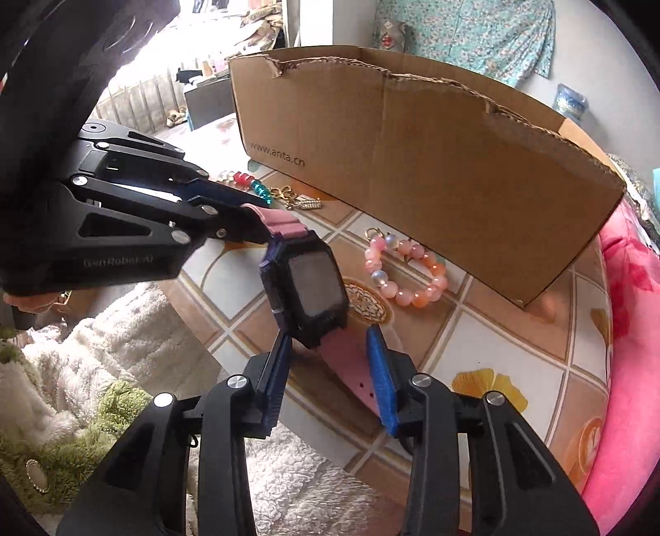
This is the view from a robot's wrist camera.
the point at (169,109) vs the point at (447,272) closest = The point at (447,272)
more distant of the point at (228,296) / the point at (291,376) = The point at (228,296)
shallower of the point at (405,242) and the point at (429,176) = The point at (429,176)
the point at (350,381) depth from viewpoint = 126 millimetres
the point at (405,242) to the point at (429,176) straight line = 55 millimetres
